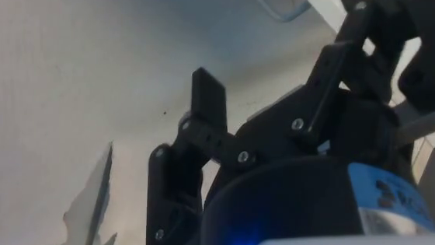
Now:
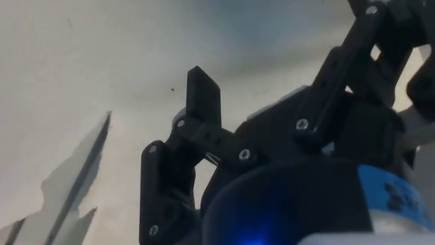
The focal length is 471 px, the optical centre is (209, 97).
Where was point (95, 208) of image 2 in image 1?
[116, 234]
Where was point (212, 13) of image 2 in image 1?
[188, 35]
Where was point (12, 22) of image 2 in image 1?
[8, 76]
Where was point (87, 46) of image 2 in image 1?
[78, 85]
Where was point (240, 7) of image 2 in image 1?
[214, 24]
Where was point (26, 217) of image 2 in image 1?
out of view
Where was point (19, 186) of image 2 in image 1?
[43, 221]
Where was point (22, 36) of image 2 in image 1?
[19, 86]
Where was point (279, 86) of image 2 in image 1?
[271, 92]
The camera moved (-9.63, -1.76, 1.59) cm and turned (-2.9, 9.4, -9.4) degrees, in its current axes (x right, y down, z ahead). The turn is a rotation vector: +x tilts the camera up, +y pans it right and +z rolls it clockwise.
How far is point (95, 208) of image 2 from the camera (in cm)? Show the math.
Match in image 1: (116, 234)
Lens distortion: small
Corrected for the turn = (116, 234) rotated by (2.9, -9.4, 9.4) degrees = (14, 191)
Parallax in x = 14 - 95 = -81 px
Pixels from centre = 14 - 209 = -195 px
Depth = (focal length * move right - pixels from centre * move ahead) / parallax = (471 * (-9.63) - (-195) * 1.59) / (-81) = (-4535.73 - (-310.05)) / (-81) = -4225.68 / (-81) = 52.2 cm
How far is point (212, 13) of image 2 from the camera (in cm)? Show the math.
Match in image 1: (188, 35)
Lens distortion: small
Corrected for the turn = (188, 35) rotated by (2.9, -9.4, 9.4) degrees = (122, 0)
Parallax in x = 122 - 212 = -90 px
Pixels from centre = 122 - 209 = -87 px
Depth = (focal length * move right - pixels from centre * move ahead) / parallax = (471 * (-9.63) - (-87) * 1.59) / (-90) = (-4535.73 - (-138.33)) / (-90) = -4397.4 / (-90) = 48.9 cm
